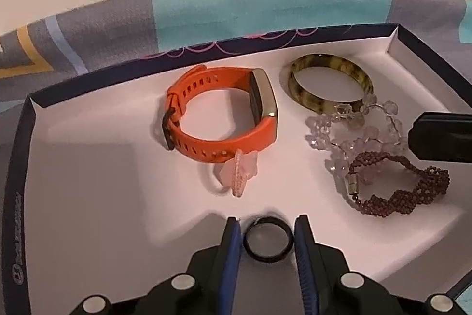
Q: Which way, left or right, should you tell someone standing in front of the camera and facing it to turn so the white tray at 120,211 is straight ahead?
Options: left | right
A: right
Q: Turning the image 90 degrees counterclockwise, in which half would the white tray at 120,211 land, bottom or top?
Options: top | bottom
A: bottom
